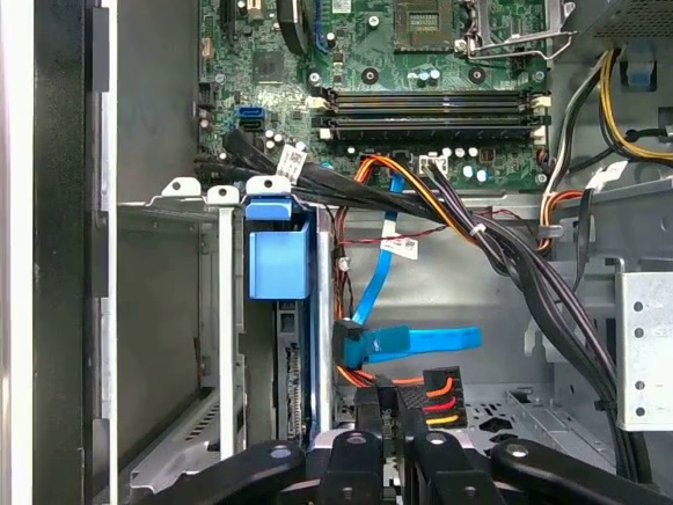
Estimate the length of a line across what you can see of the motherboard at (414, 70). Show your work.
True span ≈ 24.5 cm
Opposite edges: (199, 70), (547, 70)
Span in the image = 547 - 199 = 348 px
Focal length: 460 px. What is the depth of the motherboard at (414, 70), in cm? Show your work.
Depth = focal length × true span / span in the image = 460 × 24.5 / 348 = 32.4 cm
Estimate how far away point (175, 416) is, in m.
0.273
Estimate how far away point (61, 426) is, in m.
0.161
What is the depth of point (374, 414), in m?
0.138
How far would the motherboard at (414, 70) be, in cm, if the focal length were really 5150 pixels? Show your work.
Depth = focal length × true span / span in the image = 5150 × 24.5 / 348 = 362.6 cm
